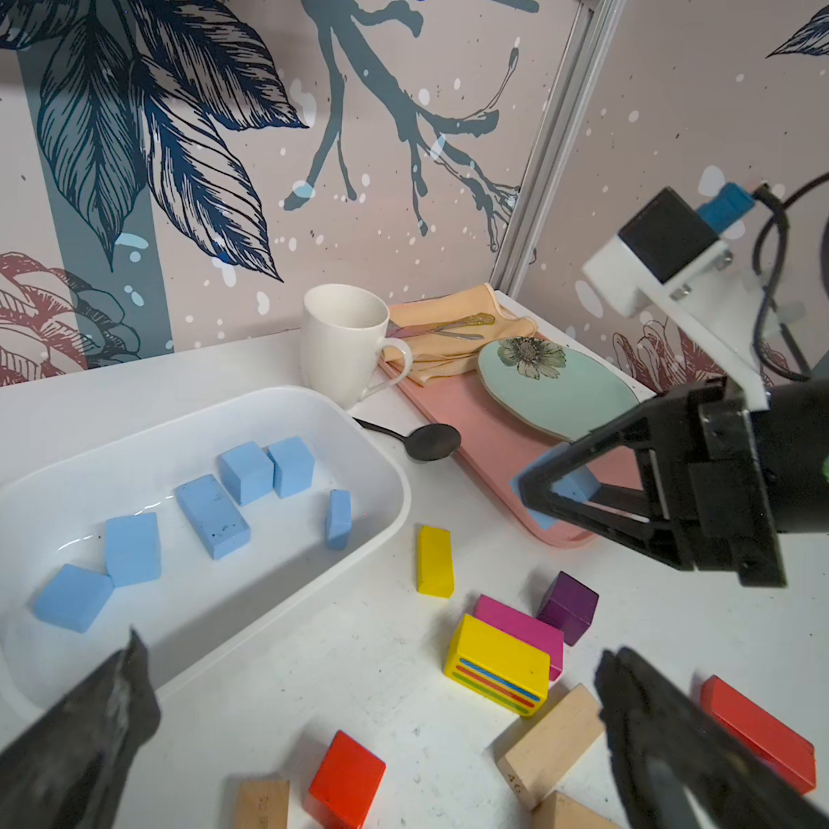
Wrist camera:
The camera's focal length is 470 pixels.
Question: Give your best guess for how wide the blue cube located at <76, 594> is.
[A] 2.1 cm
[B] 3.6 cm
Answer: B

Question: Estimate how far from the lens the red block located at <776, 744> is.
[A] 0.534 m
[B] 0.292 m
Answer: B

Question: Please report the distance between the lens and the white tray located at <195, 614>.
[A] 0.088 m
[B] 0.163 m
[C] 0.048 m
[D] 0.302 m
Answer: D

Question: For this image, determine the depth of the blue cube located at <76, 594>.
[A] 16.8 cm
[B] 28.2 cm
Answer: B

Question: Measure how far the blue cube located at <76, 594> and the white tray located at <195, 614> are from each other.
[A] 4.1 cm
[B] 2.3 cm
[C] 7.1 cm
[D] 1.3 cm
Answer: C

